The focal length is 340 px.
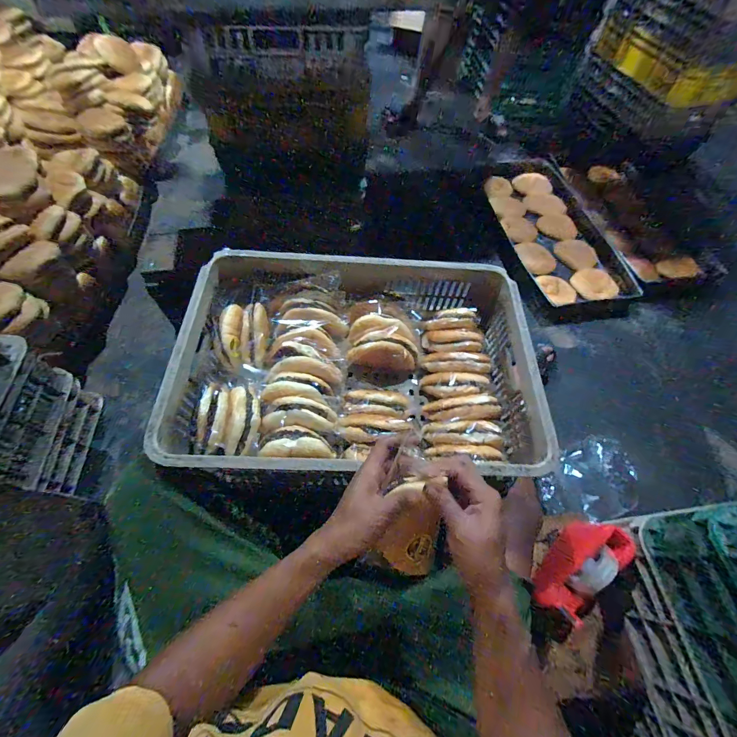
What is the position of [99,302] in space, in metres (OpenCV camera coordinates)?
(-0.863, -0.211, 1.089)

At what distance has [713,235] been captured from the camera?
1121mm

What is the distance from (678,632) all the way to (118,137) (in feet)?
6.64

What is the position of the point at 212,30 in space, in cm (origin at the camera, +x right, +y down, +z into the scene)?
(-31.5, -68.5, 68.7)

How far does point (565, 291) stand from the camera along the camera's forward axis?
1195 millimetres

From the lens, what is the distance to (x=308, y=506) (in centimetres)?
59.4

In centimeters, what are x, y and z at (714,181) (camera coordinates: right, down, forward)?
(114.7, -62.2, 112.4)

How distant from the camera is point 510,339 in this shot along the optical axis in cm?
65.4

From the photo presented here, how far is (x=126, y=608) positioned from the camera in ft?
1.42

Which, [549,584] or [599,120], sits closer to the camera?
[549,584]

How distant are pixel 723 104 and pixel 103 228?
2025 millimetres

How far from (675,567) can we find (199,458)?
767 millimetres

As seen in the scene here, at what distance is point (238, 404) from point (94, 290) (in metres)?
0.83

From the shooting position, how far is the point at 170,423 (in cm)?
51.9

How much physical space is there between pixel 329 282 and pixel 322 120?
496 mm

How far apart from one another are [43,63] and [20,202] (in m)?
0.85

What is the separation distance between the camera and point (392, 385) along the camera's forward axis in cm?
71.1

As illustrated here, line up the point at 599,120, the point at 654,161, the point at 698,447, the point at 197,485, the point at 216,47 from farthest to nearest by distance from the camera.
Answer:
the point at 599,120
the point at 654,161
the point at 698,447
the point at 216,47
the point at 197,485

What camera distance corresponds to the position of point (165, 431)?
0.51 metres

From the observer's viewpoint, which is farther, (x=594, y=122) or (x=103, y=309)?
(x=594, y=122)

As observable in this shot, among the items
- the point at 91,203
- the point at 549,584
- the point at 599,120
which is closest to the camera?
the point at 549,584

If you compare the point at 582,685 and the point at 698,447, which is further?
the point at 698,447

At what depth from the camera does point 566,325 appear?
1.12m
